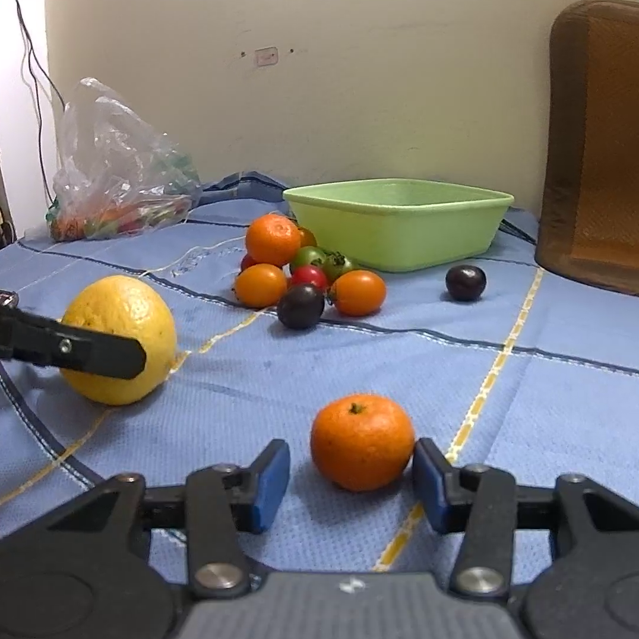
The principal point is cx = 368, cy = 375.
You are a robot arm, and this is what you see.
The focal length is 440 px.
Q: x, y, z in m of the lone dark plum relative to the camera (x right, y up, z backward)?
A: (0.074, 0.042, -0.275)
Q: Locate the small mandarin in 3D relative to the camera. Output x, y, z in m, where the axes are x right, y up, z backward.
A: (0.003, -0.027, -0.124)
